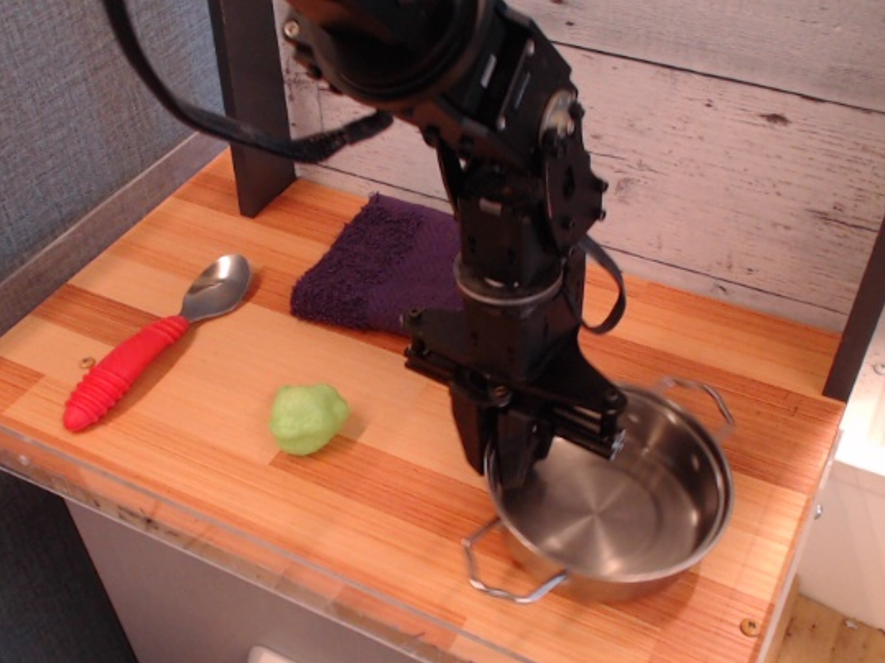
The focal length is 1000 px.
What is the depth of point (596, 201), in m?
0.36
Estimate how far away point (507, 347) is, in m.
0.38
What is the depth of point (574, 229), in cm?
35.2
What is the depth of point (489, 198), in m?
0.34
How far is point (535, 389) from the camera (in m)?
0.39
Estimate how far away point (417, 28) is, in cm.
22.4
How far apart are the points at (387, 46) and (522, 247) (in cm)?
12.6
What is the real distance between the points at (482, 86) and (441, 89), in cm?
3.1
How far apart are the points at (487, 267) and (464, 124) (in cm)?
9.3
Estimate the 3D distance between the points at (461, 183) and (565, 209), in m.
0.04
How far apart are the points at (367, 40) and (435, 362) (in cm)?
20.8
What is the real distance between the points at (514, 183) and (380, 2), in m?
0.14
